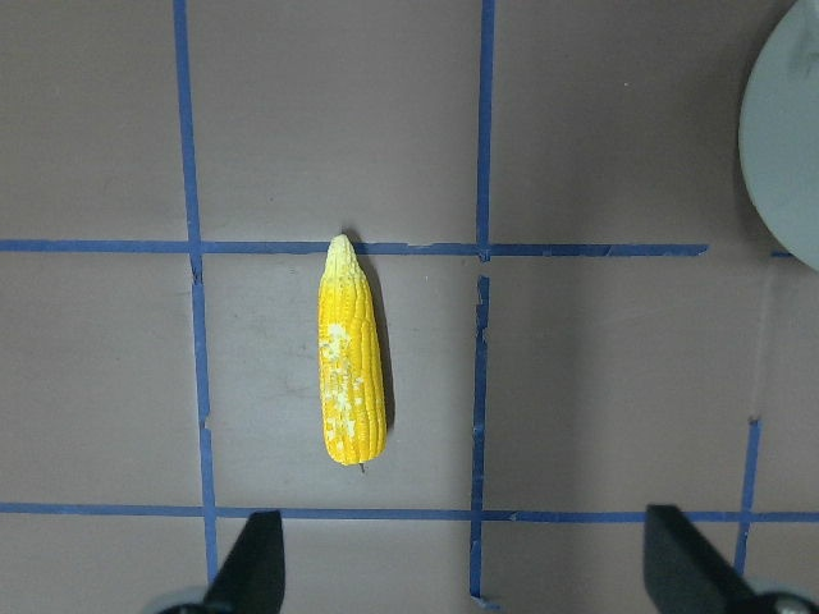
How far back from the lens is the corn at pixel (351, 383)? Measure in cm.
Close to 46 cm.
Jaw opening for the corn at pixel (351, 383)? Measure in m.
Roughly 0.05 m.
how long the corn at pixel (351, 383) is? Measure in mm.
That's around 181 mm.
